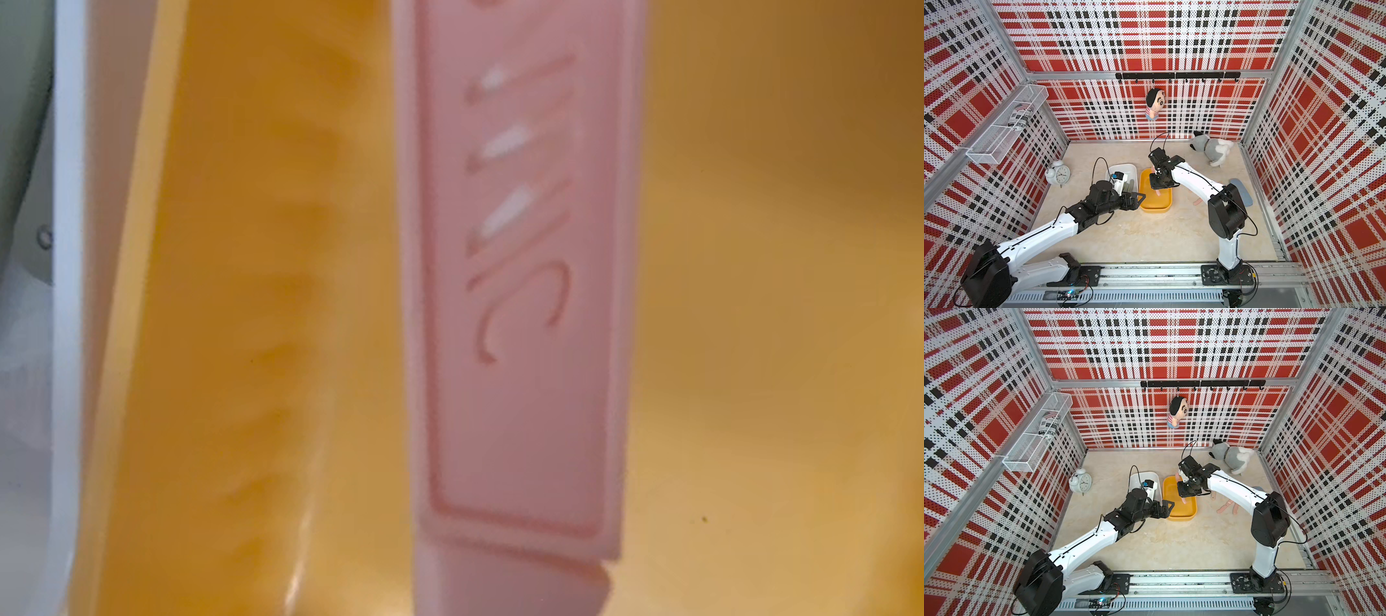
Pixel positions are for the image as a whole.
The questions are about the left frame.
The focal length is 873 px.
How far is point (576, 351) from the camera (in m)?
0.078
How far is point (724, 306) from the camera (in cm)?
19.3
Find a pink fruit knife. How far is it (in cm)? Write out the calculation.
Pixel: (516, 141)
Edge pixels: (408, 372), (625, 381)
Span in the image = √((625 − 408)² + (381 − 372)²) = 217 px
Actual span ≈ 2.0 cm
Depth = focal length × actual span / span in the image = 873 × 2.0 / 217 = 8.0 cm
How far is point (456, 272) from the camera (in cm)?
7.6
